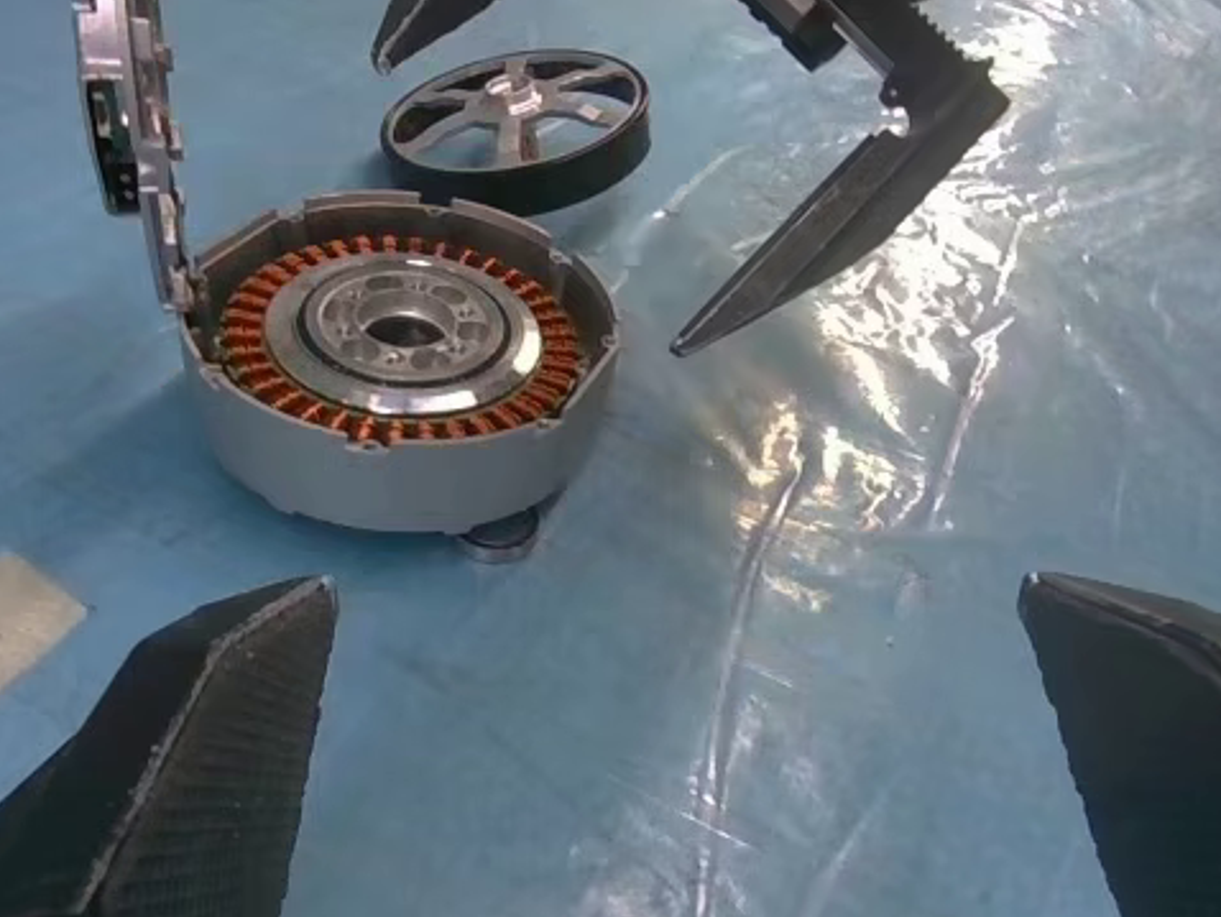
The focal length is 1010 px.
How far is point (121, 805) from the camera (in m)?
0.063
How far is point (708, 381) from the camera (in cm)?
26.5
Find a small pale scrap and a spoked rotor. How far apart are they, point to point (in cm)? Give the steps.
Small pale scrap: at (6, 614), depth ≈ 18.5 cm
Spoked rotor: at (517, 123), depth ≈ 29.3 cm
Offset in the image plane ≈ 16.0 cm
Depth offset = 29.3 − 18.5 = 10.8 cm
Straight-line distance = √(offset in the image plane² + depth offset²) = √(16.0² + 10.8²) = 19.3 cm
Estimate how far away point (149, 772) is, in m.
0.066
